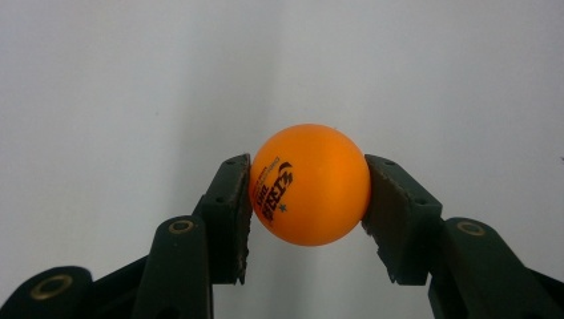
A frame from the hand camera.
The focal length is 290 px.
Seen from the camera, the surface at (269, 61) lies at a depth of 20.6 centimetres.
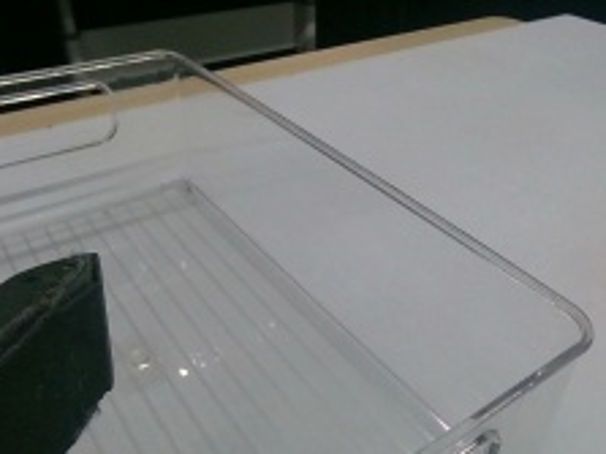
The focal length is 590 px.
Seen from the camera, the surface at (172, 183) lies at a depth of 35.8 centimetres.
